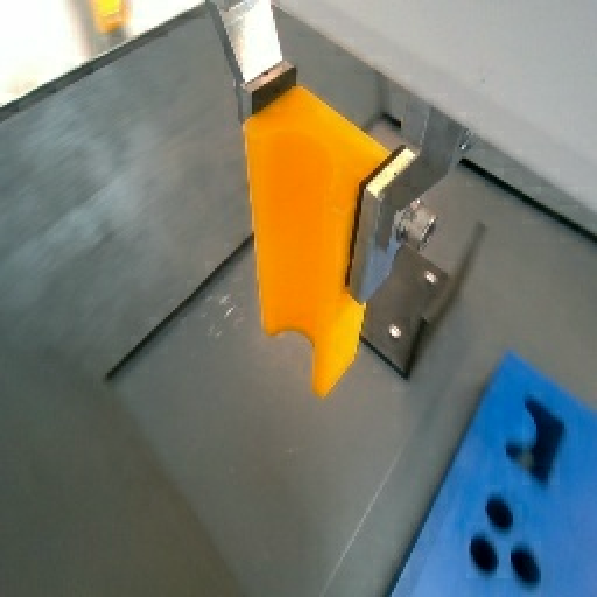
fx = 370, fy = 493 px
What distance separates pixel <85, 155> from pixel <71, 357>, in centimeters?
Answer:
15.2 centimetres
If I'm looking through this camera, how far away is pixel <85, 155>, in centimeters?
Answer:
36.4 centimetres
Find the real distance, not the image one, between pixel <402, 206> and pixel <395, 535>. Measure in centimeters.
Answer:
26.1 centimetres
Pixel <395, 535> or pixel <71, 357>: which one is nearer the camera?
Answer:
pixel <395, 535>
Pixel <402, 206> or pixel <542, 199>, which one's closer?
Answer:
pixel <402, 206>
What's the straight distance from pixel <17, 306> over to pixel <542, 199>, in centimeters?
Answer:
60.4 centimetres
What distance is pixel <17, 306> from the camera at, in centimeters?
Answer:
32.8 centimetres
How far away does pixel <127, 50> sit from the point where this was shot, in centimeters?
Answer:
40.0 centimetres
